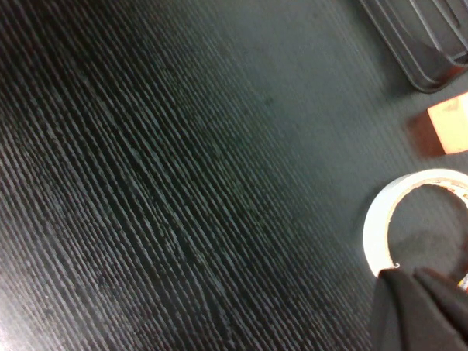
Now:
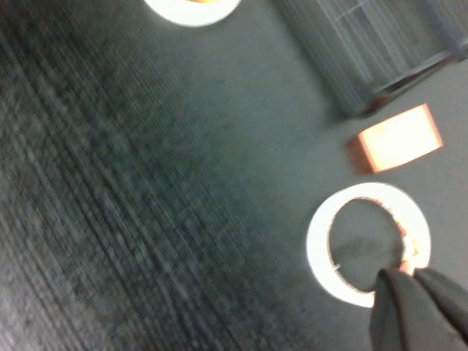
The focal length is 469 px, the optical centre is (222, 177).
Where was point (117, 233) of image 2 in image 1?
[144, 219]
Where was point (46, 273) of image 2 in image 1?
[68, 260]
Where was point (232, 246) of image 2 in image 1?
[273, 237]
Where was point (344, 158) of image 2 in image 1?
[407, 138]
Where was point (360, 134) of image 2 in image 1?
[428, 111]
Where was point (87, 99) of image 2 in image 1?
[114, 70]
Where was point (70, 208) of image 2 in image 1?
[95, 191]
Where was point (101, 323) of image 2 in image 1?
[127, 316]
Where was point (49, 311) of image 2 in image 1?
[70, 301]
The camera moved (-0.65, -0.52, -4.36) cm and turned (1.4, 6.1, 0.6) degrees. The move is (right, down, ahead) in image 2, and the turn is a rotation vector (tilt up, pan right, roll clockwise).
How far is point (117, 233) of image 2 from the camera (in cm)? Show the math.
In image 1: (144, 219)
Lens distortion: small
Corrected for the turn = (144, 219) rotated by (-1.4, -6.1, -0.6) degrees = (92, 233)
Disparity in x = 92 - 117 = -25 px
Pixels from centre = 92 - 222 = -130 px
Depth = (focal length · move right - pixels from centre · move ahead) / disparity = (469 · (-0.65) - (-130) · (-4.36)) / (-25) = (-304.85 - 566.8) / (-25) = -871.65 / (-25) = 34.9 cm
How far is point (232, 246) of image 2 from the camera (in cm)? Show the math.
In image 1: (273, 237)
Lens distortion: small
Corrected for the turn = (273, 237) rotated by (-1.4, -6.1, -0.6) degrees = (224, 248)
Disparity in x = 224 - 232 = -8 px, too small to triangulate
Estimated depth ≈ 37.5 cm
